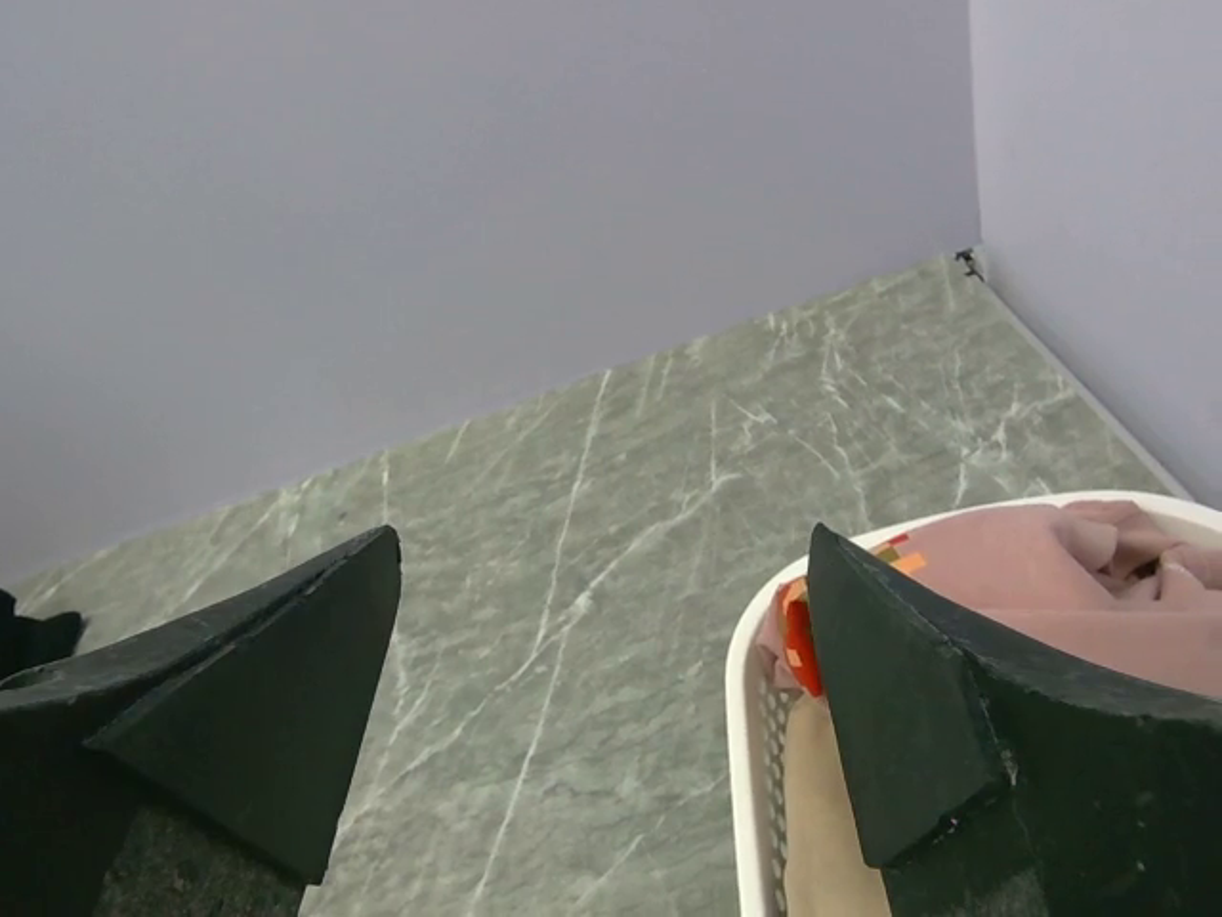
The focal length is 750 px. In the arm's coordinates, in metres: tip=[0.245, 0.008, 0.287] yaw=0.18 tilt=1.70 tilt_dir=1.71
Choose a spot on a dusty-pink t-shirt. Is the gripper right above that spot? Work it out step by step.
Dusty-pink t-shirt: at (1041, 574)
Going straight down, the gripper lands at: (803, 882)
Gap right in the picture ≈ 0.105 m
Gap up in the picture ≈ 0.062 m
Picture right, in the arm's axes = (cos(yaw), sin(yaw)) = (cos(0.18), sin(0.18)) = (0.984, 0.179)
Picture up, in the arm's axes = (-sin(yaw), cos(yaw)) = (-0.179, 0.984)
Move = gap right × picture right + gap up × picture up = 0.105 × (0.984, 0.179) + 0.062 × (-0.179, 0.984) = (0.092, 0.080) m
Target = tip + move = (0.245, 0.008) + (0.092, 0.080) = (0.337, 0.088) m
Distance to move = √(0.092² + 0.080²) = 0.122 m
Lined up (within 0.02 m)? 0.122 ≥ 0.02, so no
